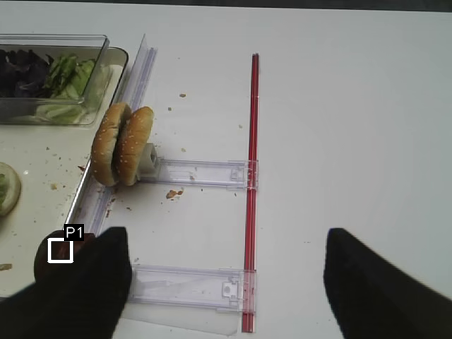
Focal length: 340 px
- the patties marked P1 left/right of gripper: left
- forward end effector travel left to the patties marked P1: 13.9 centimetres
